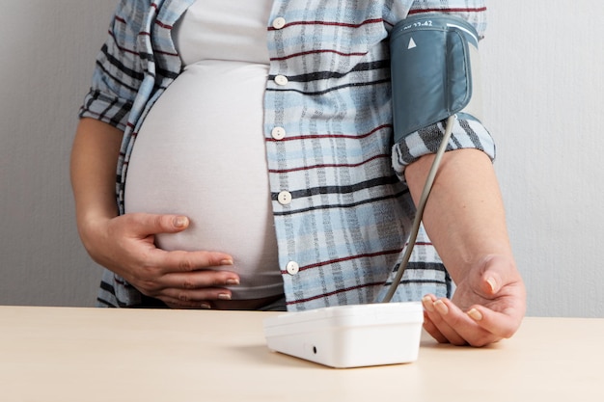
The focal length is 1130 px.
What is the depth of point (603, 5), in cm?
173.6
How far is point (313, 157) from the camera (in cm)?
145.5
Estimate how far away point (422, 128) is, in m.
1.376
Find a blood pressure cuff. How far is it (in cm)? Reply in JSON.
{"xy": [433, 71], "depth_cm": 138.8}
